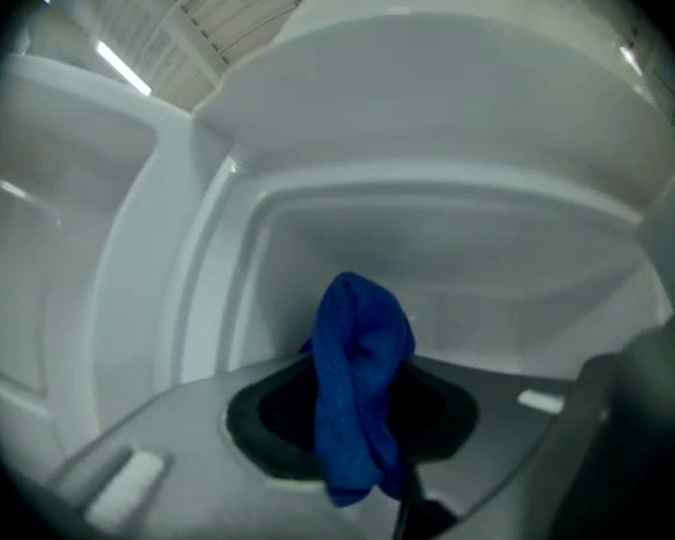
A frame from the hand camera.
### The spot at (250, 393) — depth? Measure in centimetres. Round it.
Approximately 6 cm.

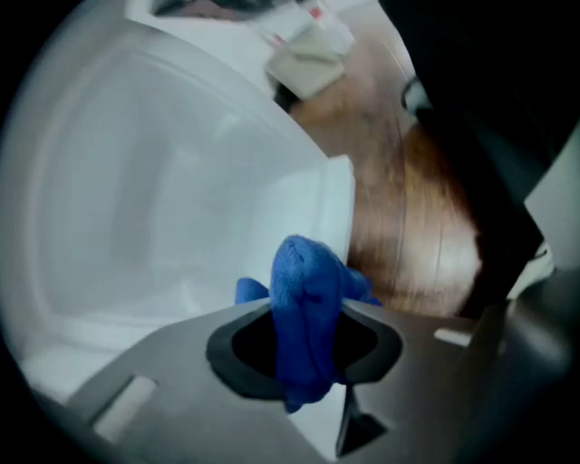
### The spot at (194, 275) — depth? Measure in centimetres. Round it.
Approximately 23 cm.

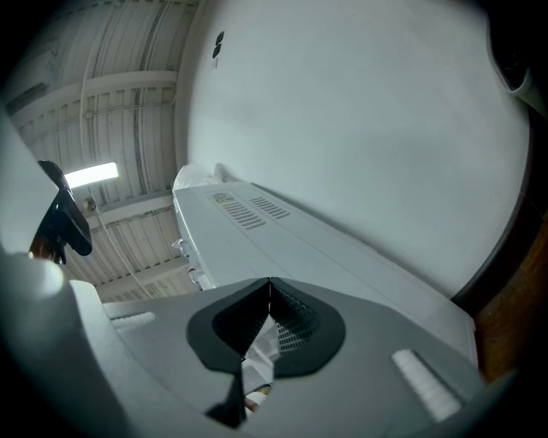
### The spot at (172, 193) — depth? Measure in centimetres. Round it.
Approximately 173 cm.

